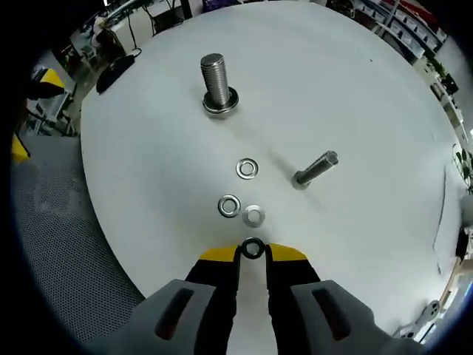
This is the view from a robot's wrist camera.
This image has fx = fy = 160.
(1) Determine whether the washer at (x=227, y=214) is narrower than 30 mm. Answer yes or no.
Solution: Yes.
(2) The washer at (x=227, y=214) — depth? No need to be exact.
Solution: Depth: 13 cm.
